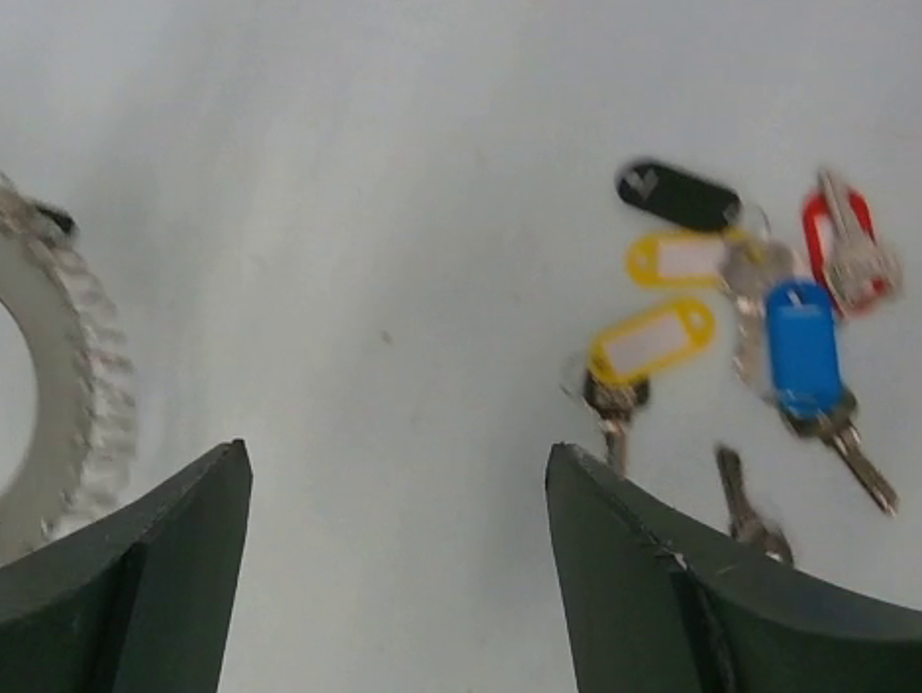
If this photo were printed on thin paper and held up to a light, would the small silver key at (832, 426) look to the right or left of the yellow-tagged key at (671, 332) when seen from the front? Right
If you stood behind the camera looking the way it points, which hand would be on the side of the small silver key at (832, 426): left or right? Right
